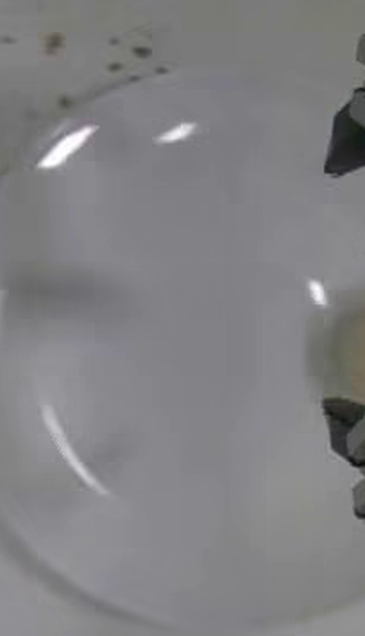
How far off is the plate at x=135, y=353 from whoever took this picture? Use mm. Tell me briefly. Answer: Close to 344 mm.
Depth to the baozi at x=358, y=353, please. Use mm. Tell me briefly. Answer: About 344 mm.
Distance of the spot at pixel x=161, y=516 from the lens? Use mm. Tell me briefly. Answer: Its depth is about 327 mm.
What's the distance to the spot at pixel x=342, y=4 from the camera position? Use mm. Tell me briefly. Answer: About 391 mm.
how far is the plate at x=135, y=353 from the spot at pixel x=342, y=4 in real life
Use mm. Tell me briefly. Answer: Straight line: 274 mm.
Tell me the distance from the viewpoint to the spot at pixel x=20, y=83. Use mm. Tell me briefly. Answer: The camera is 371 mm from the spot at pixel x=20, y=83.
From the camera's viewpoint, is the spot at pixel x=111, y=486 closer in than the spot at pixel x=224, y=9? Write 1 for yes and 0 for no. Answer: 1
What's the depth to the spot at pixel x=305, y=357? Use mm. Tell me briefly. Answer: 350 mm, roughly.
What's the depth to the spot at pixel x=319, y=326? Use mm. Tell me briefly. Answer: The spot at pixel x=319, y=326 sits about 353 mm away.
